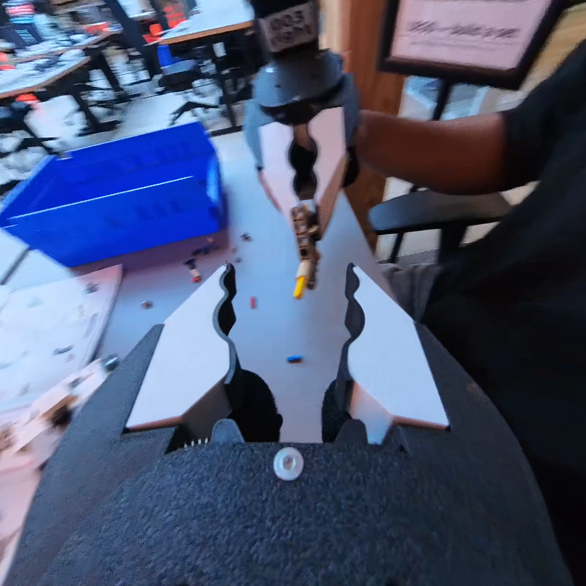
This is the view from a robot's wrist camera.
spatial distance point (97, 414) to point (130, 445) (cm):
1.5
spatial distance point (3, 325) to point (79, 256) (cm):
13.3
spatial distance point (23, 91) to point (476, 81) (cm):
334.4
